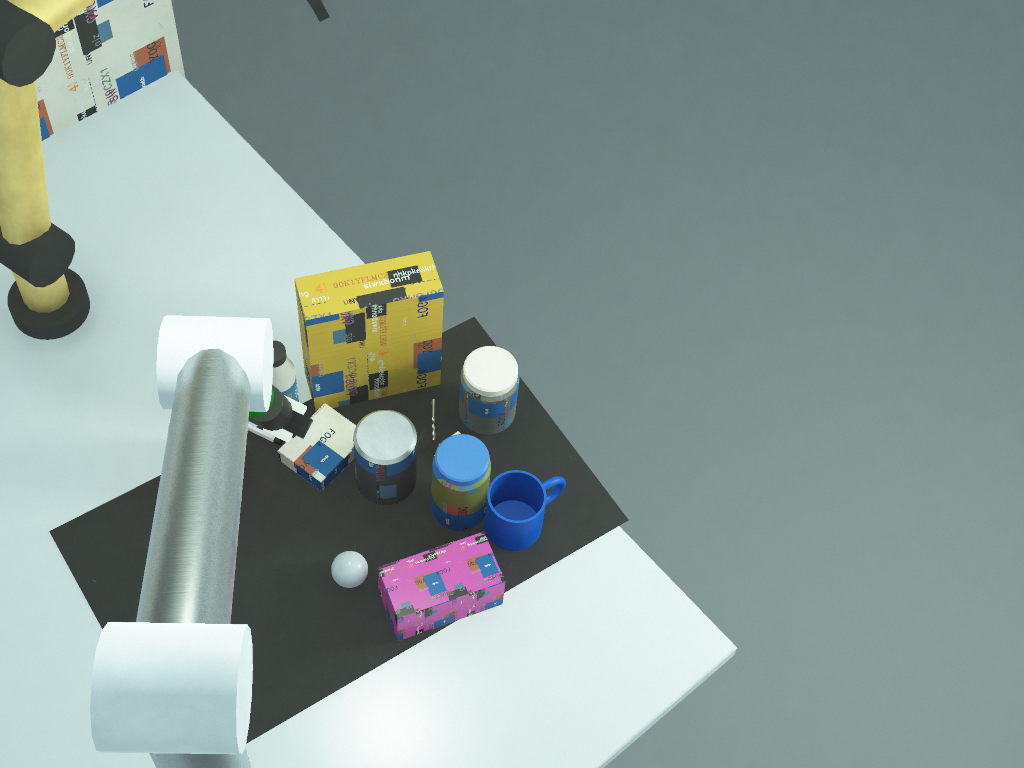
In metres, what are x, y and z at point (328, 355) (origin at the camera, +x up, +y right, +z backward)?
(0.034, -0.218, -1.732)

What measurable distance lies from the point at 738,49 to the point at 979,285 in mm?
723

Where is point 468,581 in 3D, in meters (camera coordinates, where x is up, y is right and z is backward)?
(-0.224, -0.049, -1.652)

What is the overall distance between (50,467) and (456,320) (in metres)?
1.026

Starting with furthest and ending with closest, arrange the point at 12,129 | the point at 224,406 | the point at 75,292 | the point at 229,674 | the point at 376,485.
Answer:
1. the point at 75,292
2. the point at 376,485
3. the point at 12,129
4. the point at 224,406
5. the point at 229,674

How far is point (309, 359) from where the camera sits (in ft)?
5.684

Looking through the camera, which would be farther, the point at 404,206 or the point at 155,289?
the point at 404,206

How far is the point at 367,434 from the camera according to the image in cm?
169.4

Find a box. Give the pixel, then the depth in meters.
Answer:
(321, 448), 1.776 meters

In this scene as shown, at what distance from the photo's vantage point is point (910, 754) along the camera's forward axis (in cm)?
228.2

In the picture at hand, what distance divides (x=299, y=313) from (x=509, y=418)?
293 millimetres

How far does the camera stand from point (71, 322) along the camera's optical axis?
6.079 feet

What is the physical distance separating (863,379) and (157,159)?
1.325 meters

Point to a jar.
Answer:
(488, 390)

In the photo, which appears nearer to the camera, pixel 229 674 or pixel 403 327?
pixel 229 674

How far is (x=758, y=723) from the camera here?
2293 millimetres

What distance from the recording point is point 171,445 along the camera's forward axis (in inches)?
47.21

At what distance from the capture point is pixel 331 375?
1771mm

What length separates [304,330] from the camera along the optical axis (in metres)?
1.709
